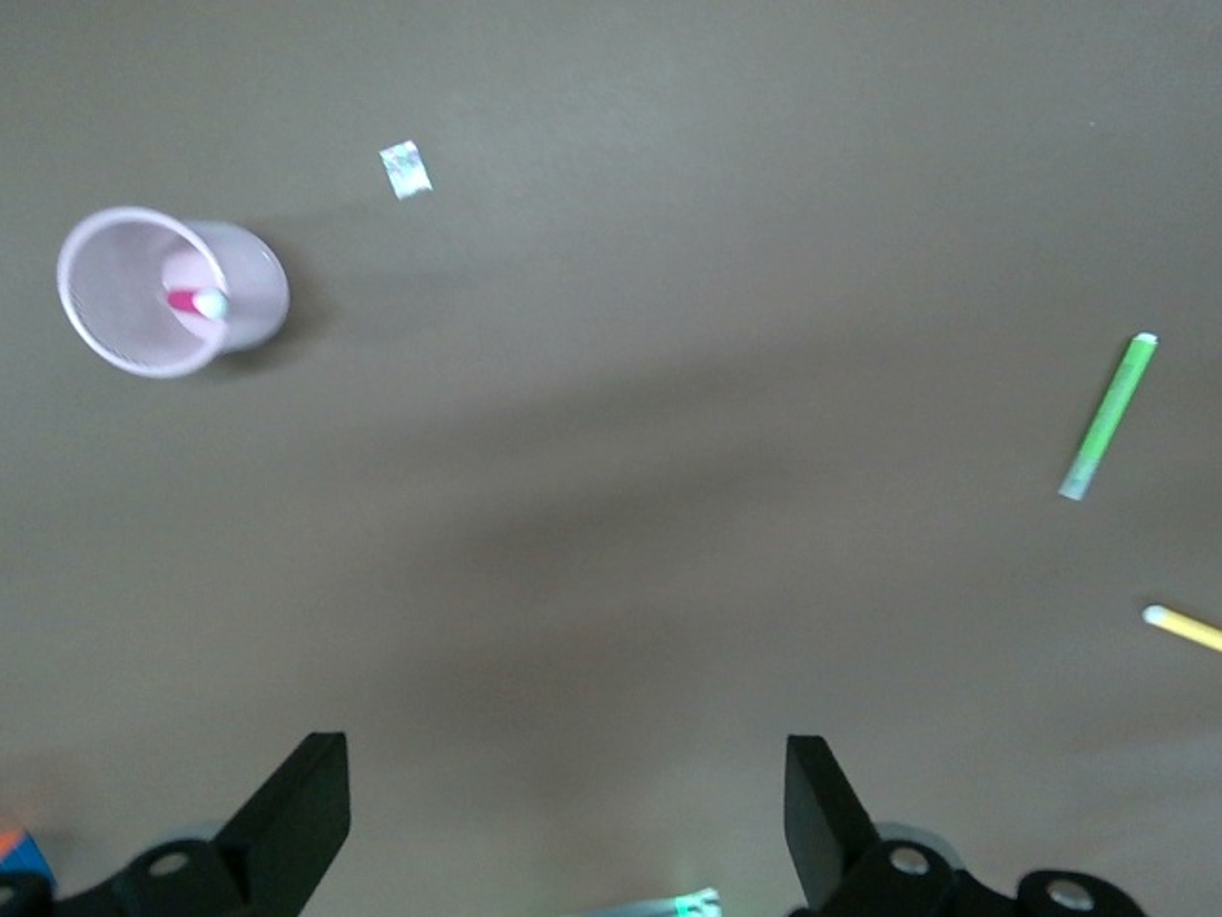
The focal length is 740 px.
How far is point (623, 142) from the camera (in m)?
0.484
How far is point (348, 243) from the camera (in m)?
0.493
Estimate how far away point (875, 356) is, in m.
0.536
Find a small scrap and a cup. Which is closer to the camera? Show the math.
Small scrap: pixel (403, 170), depth ~ 48.2 cm
Cup: pixel (109, 316), depth ~ 42.1 cm
Comparison: 42.1 < 48.2
Answer: cup
